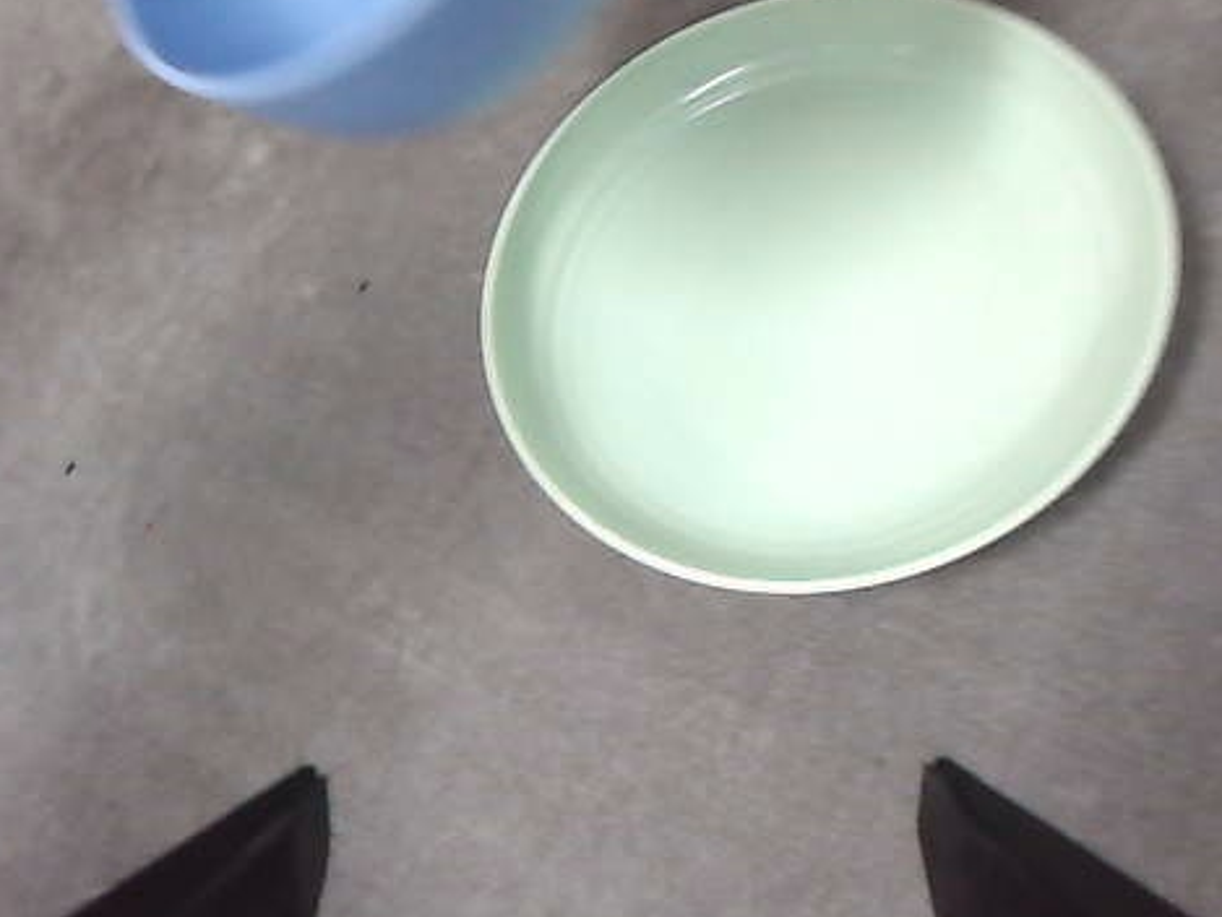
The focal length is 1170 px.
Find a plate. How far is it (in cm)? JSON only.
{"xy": [837, 290], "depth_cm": 36.6}
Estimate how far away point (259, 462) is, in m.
0.40
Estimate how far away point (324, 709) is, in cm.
36.3
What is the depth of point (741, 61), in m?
0.39
